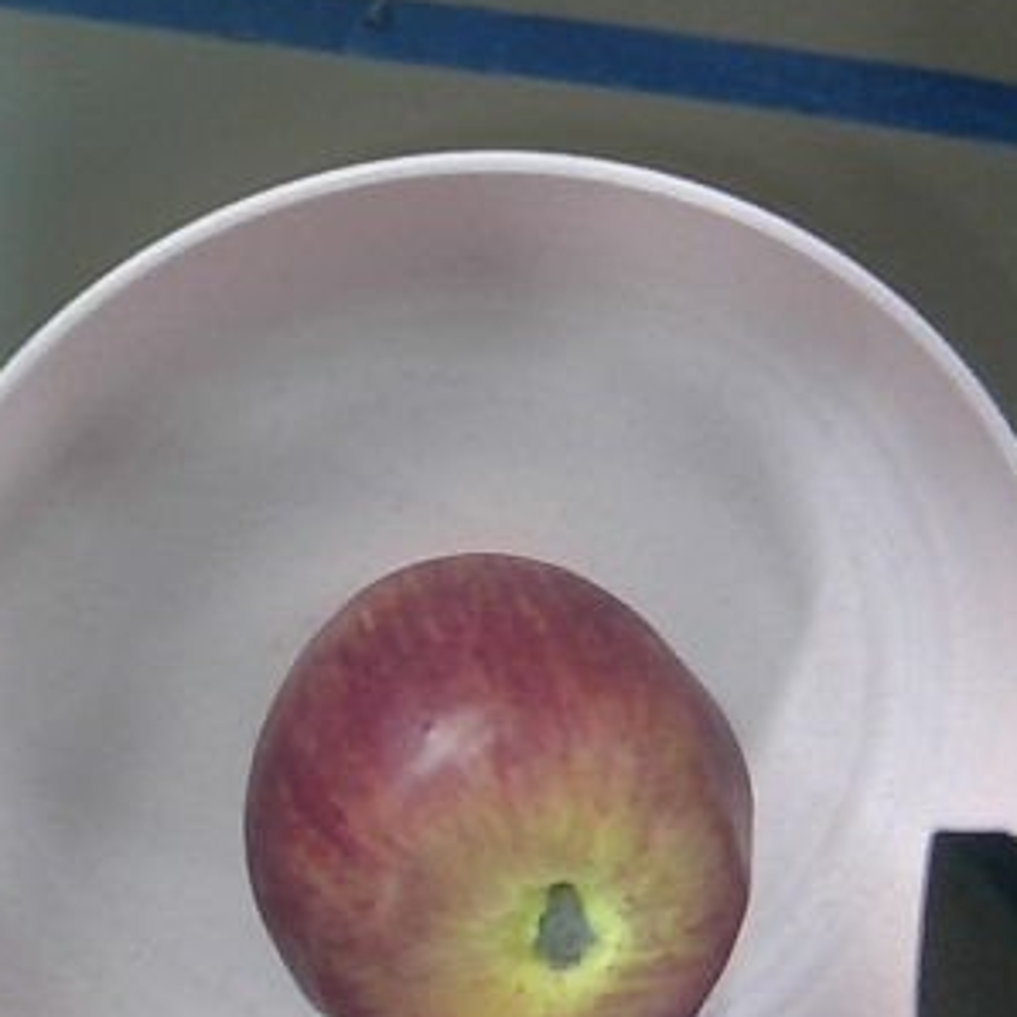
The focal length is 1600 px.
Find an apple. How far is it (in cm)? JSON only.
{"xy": [493, 776], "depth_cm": 21.1}
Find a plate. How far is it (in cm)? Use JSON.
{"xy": [592, 366], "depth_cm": 26.2}
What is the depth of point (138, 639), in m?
0.276
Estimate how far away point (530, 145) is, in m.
0.258
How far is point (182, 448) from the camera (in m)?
0.265
